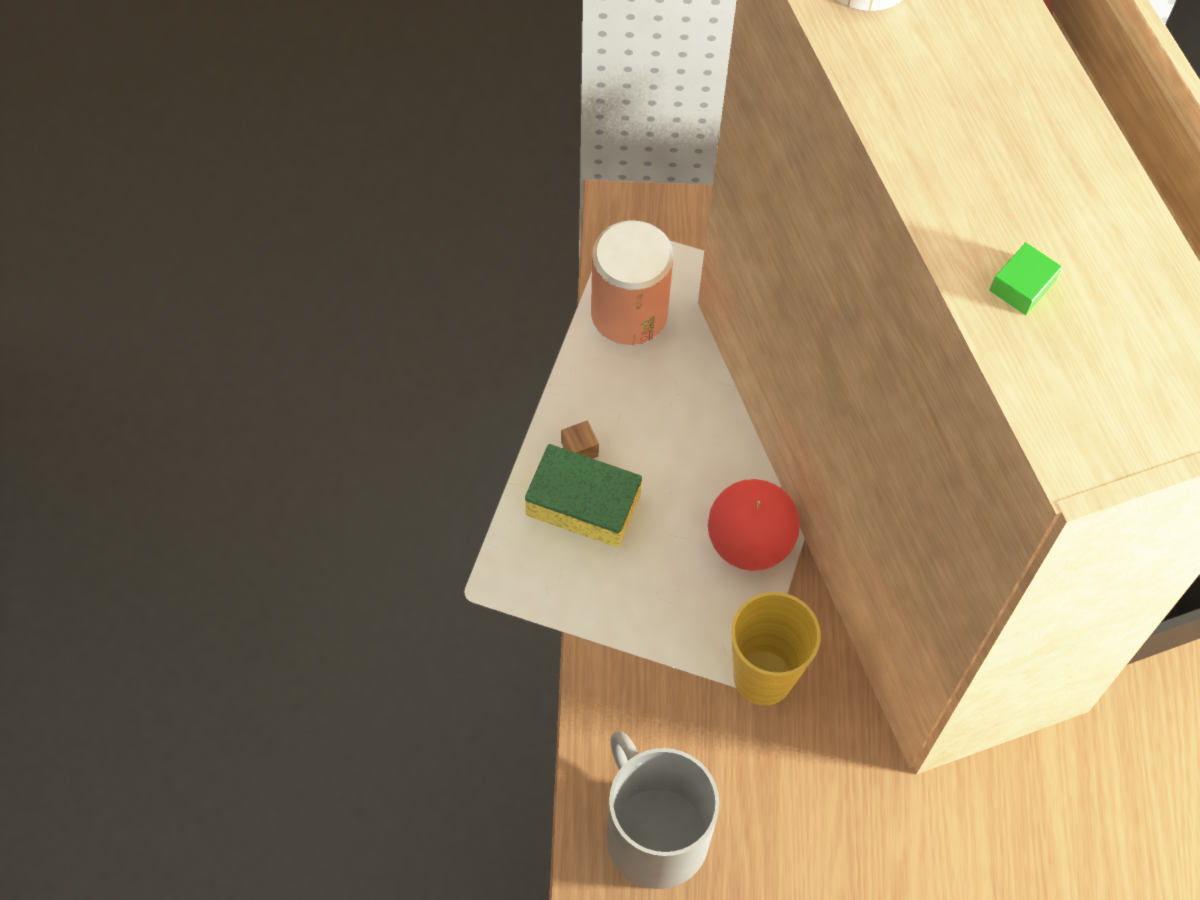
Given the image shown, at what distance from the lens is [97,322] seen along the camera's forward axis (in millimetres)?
2600

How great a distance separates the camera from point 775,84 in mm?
1365

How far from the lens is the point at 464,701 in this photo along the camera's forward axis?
236.2cm

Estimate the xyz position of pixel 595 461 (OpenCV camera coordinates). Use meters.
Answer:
(-0.004, 0.010, 1.666)

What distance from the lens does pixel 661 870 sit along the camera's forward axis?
1.476 metres

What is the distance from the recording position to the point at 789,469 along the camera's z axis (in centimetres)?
165.5

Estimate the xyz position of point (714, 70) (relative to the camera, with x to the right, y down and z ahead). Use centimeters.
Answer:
(13.0, -43.0, 209.2)

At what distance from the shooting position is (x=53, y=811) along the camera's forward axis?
2288 mm

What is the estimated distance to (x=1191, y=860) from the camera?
155.3 cm

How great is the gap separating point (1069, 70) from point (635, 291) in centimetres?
51.4

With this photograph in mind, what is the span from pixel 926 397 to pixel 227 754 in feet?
4.377

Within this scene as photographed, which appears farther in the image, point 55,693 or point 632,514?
point 55,693

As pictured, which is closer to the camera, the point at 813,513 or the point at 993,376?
the point at 993,376

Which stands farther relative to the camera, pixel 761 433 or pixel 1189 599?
pixel 761 433

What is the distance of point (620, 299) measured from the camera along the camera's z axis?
1.687m

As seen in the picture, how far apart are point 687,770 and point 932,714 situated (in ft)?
0.662

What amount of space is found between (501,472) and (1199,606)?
1128 mm
